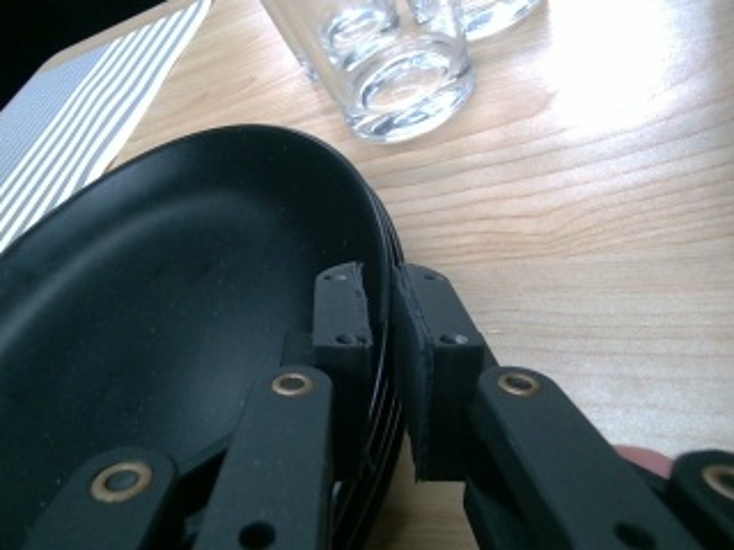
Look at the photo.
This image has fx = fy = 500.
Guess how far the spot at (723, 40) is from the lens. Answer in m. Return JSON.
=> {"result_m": 0.188}
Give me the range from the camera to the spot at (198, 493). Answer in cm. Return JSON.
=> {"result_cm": 6.2}
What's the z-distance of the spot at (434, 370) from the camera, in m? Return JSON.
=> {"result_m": 0.075}
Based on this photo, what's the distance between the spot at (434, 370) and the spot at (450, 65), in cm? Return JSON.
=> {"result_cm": 16.9}
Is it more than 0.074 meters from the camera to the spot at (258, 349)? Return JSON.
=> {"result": true}
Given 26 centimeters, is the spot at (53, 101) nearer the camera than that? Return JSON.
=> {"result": false}
